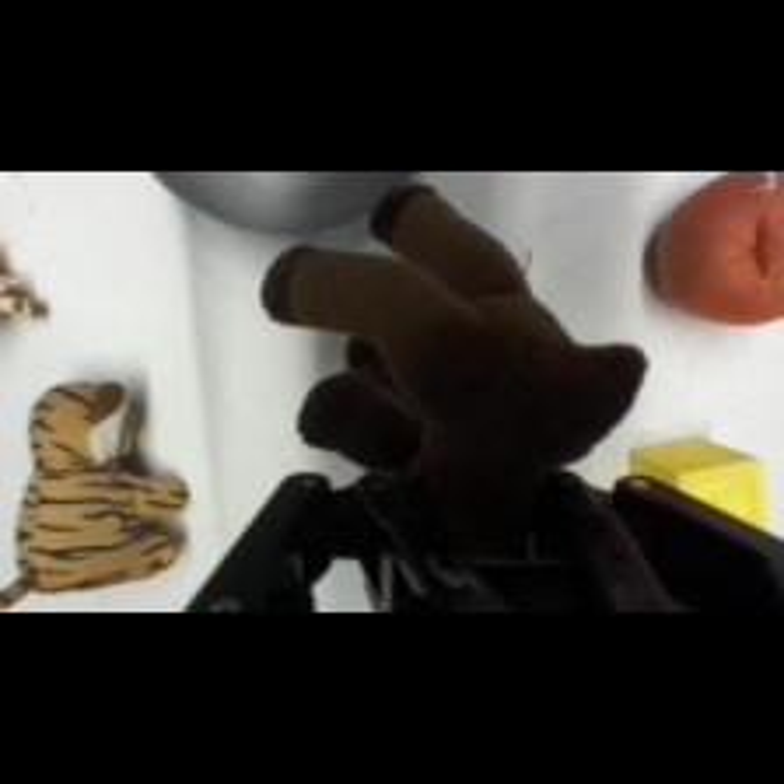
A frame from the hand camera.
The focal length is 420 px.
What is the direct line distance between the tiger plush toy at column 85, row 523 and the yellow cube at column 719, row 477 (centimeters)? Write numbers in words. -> Forty centimetres
